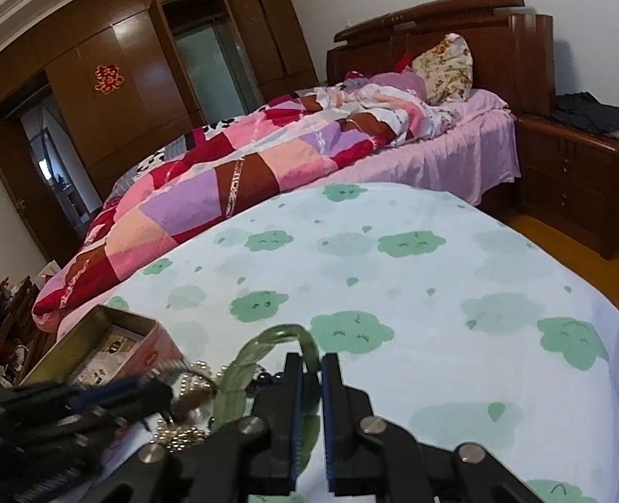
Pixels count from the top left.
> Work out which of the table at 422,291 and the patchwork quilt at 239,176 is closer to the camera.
table
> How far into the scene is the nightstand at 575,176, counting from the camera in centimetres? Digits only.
90
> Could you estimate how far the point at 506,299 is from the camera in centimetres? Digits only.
22
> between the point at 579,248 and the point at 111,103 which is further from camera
point at 111,103
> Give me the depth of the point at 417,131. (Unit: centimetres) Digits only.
106
